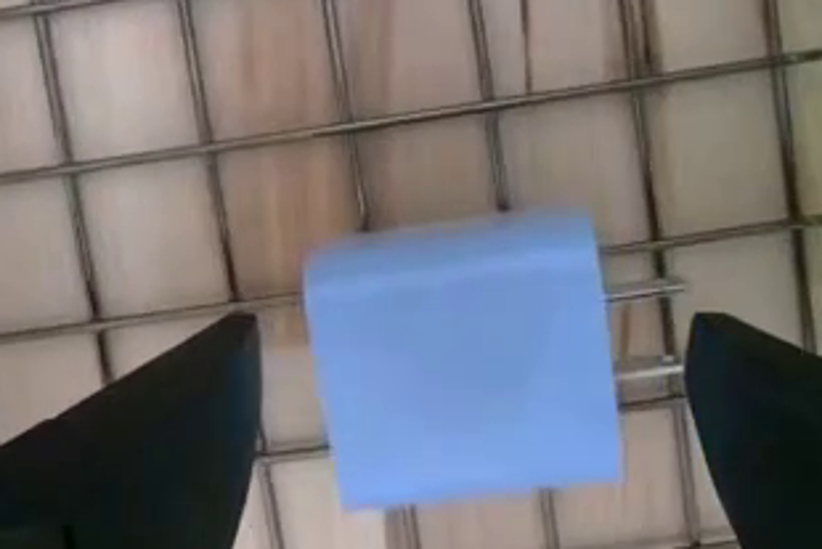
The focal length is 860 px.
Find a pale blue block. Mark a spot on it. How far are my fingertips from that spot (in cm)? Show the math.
Where the fingertips would meet: pixel (483, 355), depth: about 11.0 cm
Pale blue block: pixel (460, 359), depth: about 12.8 cm
Forward = object depth - fingertip depth = 12.8 - 11.0 = 1.8 cm
Right of the fingertips: about -0.2 cm
Down from the fingertips: about 0.4 cm
Straight-line distance = sqrt(forward^2 + right^2 + down^2) = sqrt(1.8^2 + (-0.2)^2 + 0.4^2) = 1.9 cm
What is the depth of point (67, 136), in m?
0.152
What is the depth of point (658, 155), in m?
0.153
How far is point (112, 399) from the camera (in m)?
0.081
